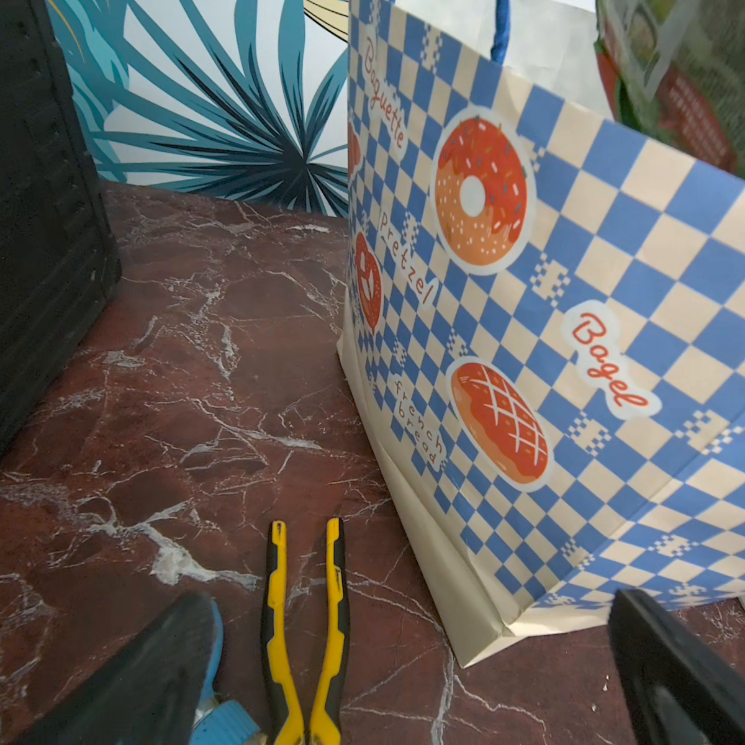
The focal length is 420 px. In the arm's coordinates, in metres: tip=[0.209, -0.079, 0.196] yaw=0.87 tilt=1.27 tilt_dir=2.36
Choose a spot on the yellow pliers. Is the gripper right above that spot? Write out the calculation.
Yellow pliers: at (284, 684)
Where the gripper would land: (324, 724)
Error right in the picture ~ -0.024 m
Error up in the picture ~ 0.016 m
Picture right, in the arm's axes = (cos(yaw), sin(yaw)) = (cos(0.87), sin(0.87)) = (0.645, 0.764)
Picture up, in the arm's axes = (-sin(yaw), cos(yaw)) = (-0.764, 0.645)
Move = error right * picture right + error up * picture up = -0.024 * (0.645, 0.764) + 0.016 * (-0.764, 0.645) = (-0.028, -0.008) m
New position = tip + move = (0.209, -0.079) + (-0.028, -0.008) = (0.181, -0.087) m
Length of the move = sqrt((-0.028)**2 + (-0.008)**2) = 0.029 m
Lined up (within 0.02 m)? 0.029 >= 0.02, so no
